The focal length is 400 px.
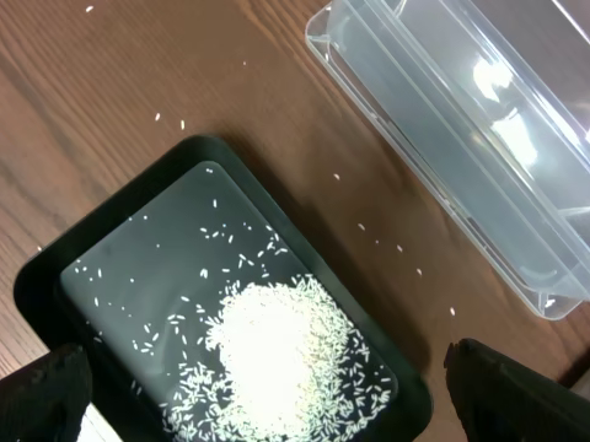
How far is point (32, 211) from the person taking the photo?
307mm

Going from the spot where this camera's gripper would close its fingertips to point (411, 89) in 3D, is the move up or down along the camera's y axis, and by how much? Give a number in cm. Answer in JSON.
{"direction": "up", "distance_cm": 12.6}

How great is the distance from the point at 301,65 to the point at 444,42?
0.13 meters

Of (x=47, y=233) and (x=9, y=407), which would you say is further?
(x=47, y=233)

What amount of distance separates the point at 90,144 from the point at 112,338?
0.522ft

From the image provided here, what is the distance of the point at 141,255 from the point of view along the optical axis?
0.31 m

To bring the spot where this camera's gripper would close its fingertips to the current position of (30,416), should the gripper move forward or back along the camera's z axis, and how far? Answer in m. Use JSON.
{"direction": "back", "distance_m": 0.024}

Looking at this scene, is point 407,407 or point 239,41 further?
point 239,41

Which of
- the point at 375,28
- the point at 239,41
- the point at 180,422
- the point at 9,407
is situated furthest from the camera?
the point at 239,41

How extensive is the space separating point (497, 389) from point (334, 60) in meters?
0.32

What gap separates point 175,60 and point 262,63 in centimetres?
7.5

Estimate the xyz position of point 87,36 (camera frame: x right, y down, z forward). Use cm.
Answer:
(-17.7, -15.8, 32.7)

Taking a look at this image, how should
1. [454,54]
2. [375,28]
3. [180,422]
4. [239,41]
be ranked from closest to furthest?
[375,28] → [180,422] → [239,41] → [454,54]

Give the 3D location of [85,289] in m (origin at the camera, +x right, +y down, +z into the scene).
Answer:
(-0.166, 0.054, 0.304)

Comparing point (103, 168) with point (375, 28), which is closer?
point (375, 28)

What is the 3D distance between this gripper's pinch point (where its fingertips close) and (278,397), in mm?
243

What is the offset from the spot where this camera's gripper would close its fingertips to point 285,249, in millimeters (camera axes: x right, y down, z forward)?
(0, -10, 231)

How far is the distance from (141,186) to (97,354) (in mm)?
137

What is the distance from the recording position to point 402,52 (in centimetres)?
26.3

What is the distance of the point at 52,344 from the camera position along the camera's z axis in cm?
26.5

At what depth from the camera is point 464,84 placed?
36.6 centimetres

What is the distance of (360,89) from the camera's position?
347 millimetres

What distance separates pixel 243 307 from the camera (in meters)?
0.32

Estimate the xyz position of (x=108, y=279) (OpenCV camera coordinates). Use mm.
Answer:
(-148, 47, 307)

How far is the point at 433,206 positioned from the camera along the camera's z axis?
34.9cm

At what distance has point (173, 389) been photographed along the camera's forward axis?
0.30 meters

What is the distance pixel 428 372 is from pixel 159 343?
0.22 m
